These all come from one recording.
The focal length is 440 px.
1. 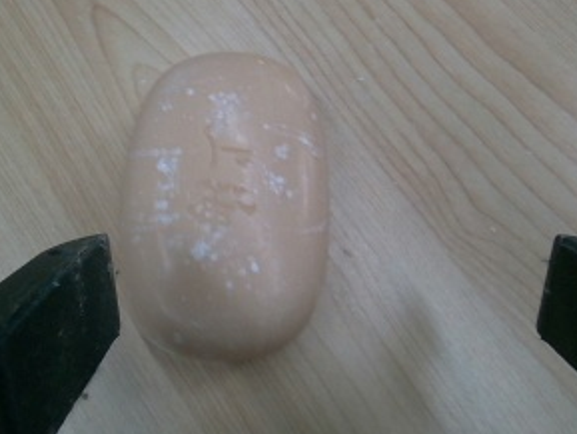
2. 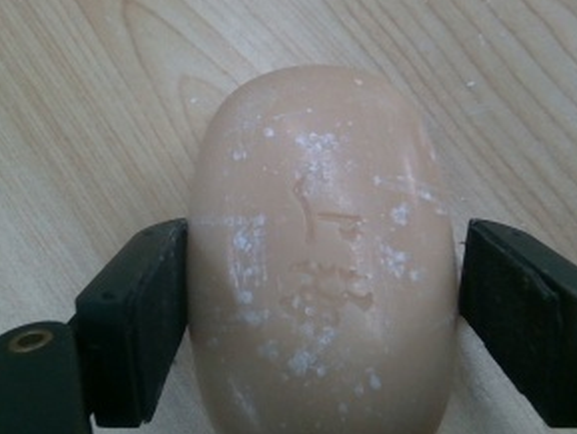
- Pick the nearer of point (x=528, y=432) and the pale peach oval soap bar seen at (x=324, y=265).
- The pale peach oval soap bar seen at (x=324, y=265) is nearer.
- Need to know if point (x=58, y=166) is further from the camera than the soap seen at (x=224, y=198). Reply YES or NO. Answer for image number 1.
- YES
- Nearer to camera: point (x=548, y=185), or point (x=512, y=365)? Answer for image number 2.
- I'd say point (x=512, y=365).
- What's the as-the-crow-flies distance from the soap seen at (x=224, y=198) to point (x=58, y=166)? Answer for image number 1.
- They're about 6.8cm apart.
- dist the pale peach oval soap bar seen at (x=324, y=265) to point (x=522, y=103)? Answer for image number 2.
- They're about 8.3cm apart.
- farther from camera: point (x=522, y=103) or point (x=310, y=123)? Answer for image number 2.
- Point (x=522, y=103) is farther.
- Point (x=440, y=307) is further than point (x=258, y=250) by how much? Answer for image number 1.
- Depth difference is 2.3cm.
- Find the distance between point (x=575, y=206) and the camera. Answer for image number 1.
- Point (x=575, y=206) sits about 14.3cm away.
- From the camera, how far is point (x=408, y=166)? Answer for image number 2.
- Point (x=408, y=166) sits about 7.9cm away.
